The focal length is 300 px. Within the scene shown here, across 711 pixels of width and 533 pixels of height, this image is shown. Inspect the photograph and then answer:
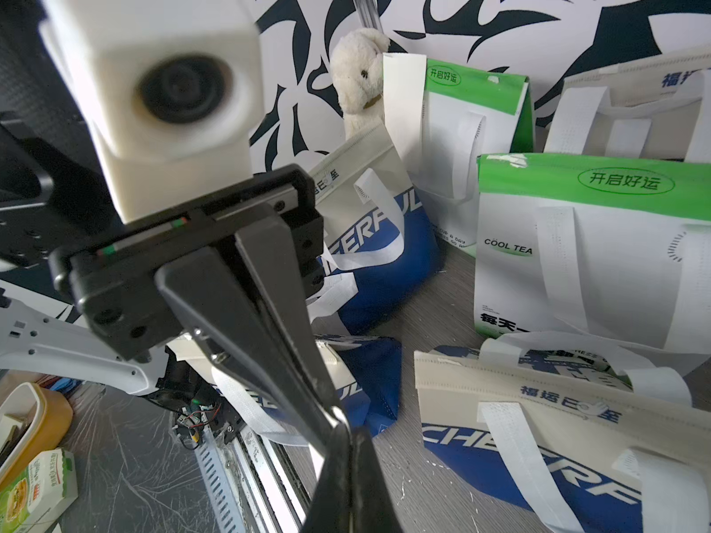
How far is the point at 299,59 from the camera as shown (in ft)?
2.226

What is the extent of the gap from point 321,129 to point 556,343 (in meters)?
0.721

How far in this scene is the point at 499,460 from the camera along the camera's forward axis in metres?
0.242

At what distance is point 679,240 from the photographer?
0.197 m

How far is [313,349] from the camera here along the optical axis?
0.356 feet

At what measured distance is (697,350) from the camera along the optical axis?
20.4 centimetres

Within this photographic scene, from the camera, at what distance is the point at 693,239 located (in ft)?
0.617

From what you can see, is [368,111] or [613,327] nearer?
[613,327]

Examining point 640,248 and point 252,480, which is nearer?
point 640,248

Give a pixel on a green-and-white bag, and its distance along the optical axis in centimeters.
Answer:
(471, 115), 33.5 centimeters

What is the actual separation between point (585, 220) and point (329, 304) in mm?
259

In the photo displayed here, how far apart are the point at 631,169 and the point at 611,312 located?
0.358ft

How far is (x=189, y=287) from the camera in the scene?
0.340 feet

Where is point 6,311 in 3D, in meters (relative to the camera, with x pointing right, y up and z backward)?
(-0.375, -0.045, -0.327)

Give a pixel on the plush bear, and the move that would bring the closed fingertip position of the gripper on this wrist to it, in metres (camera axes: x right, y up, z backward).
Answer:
(361, 65), offset (0.009, 0.393, -0.451)

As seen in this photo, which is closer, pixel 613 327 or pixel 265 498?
pixel 613 327

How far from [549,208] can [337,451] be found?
237 mm

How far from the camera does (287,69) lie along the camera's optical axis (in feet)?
2.213

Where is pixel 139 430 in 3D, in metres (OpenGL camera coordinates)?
(-0.437, -0.310, -0.610)
